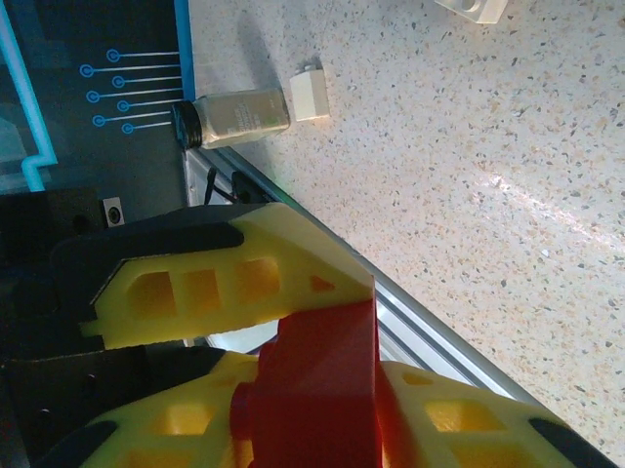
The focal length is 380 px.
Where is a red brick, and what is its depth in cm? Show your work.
Pixel: (322, 385)
Edge pixels: (250, 387), (375, 384)
Apparent span = sqrt((375 - 250)^2 + (387 - 384)^2) = 125 px
Actual span ≈ 2.1 cm
Distance from the camera = focal length * actual span / apparent span = 380 * 2.1 / 125 = 6.4 cm
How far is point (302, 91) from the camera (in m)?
0.331
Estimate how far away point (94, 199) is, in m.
0.120
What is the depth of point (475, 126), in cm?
23.0
